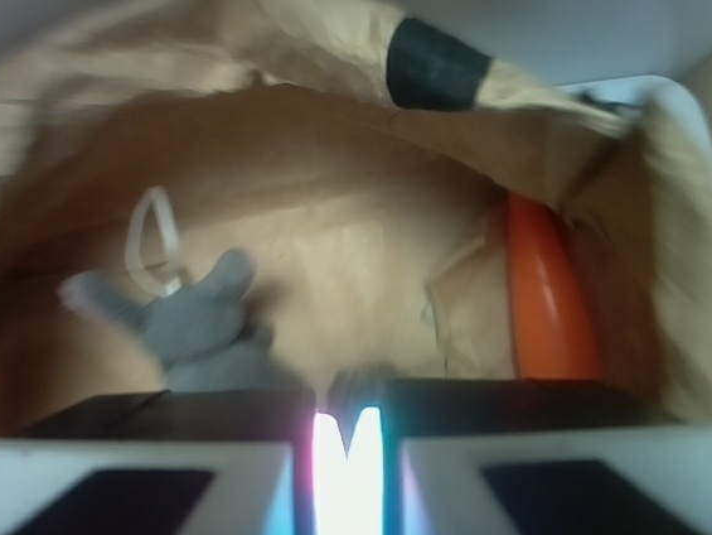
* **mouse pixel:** (x=193, y=323)
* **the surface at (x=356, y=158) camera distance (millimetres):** 176
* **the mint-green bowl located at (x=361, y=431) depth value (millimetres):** not in frame
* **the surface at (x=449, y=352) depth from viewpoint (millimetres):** 174
